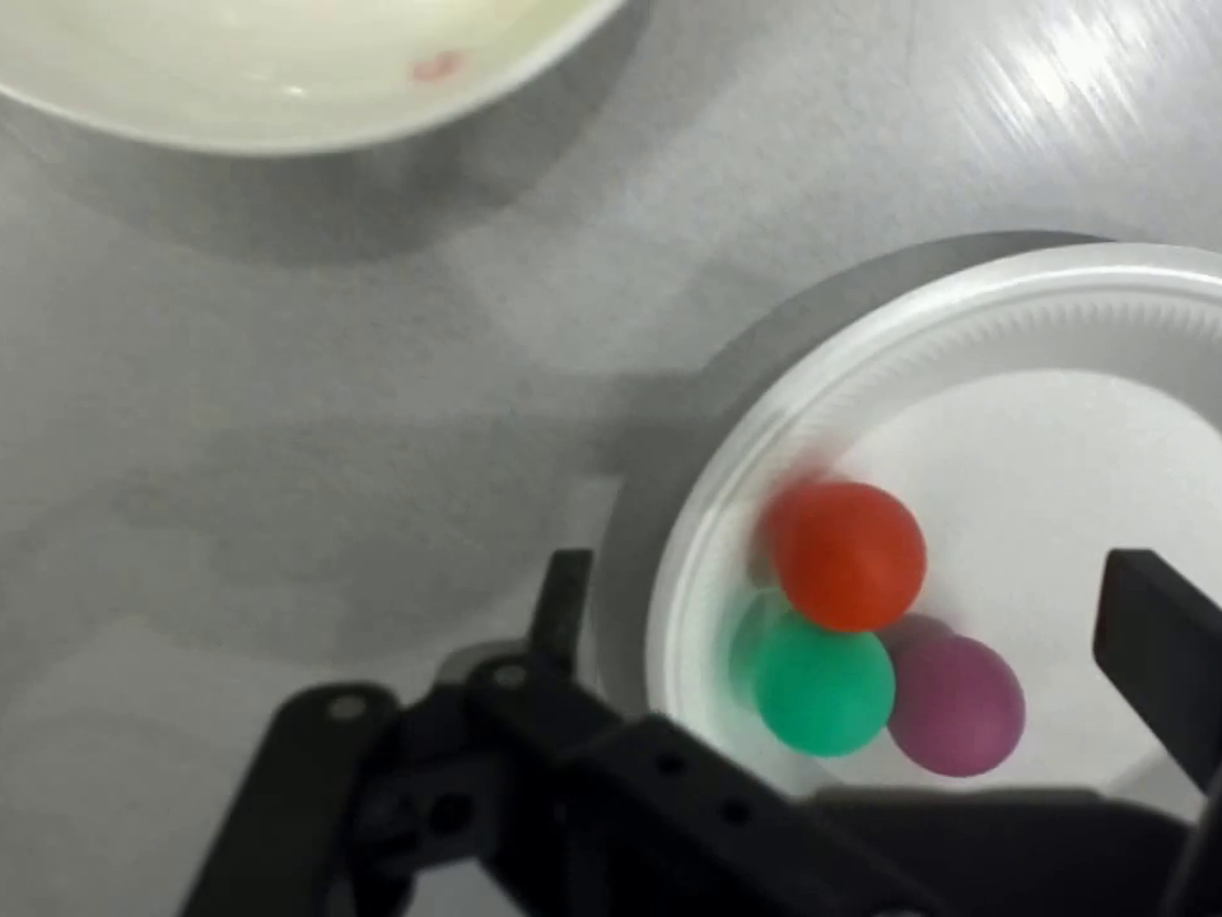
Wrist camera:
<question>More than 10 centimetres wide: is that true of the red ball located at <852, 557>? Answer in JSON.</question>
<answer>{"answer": false}</answer>
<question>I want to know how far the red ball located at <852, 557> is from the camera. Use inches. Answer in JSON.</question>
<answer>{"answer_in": 9.0}</answer>
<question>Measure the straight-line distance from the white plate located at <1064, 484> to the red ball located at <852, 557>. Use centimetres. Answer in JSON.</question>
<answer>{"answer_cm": 8.0}</answer>
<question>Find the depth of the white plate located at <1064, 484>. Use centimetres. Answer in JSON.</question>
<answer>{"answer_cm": 26.6}</answer>
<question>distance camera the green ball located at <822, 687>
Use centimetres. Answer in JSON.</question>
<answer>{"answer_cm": 24.7}</answer>
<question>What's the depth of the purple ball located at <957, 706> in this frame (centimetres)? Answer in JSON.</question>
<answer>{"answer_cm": 25.1}</answer>
